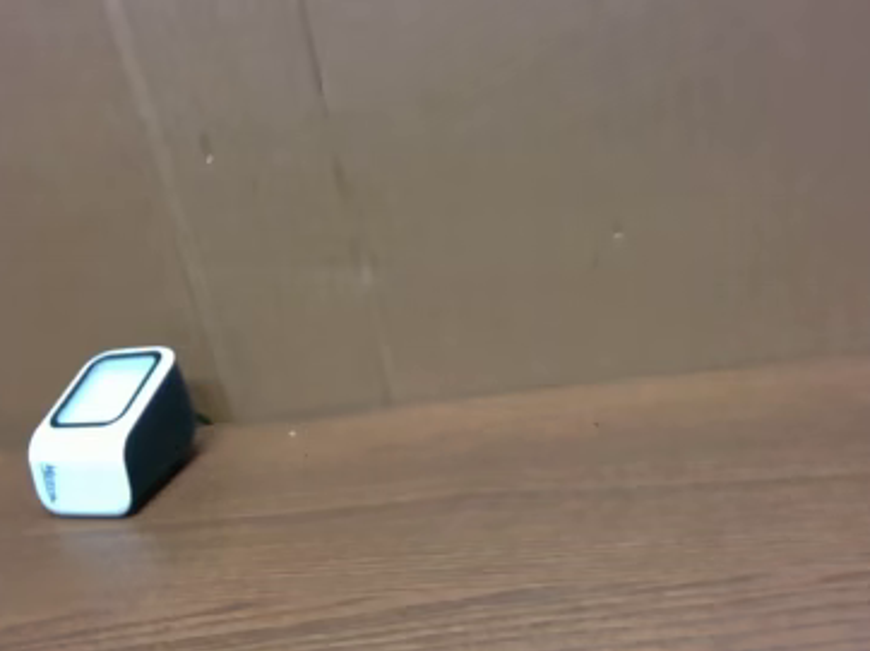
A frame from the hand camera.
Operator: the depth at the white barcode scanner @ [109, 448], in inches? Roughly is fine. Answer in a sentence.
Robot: The white barcode scanner @ [109, 448] sits 22 inches from the camera.
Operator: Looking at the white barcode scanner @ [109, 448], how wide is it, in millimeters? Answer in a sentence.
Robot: The white barcode scanner @ [109, 448] is roughly 143 millimeters across.
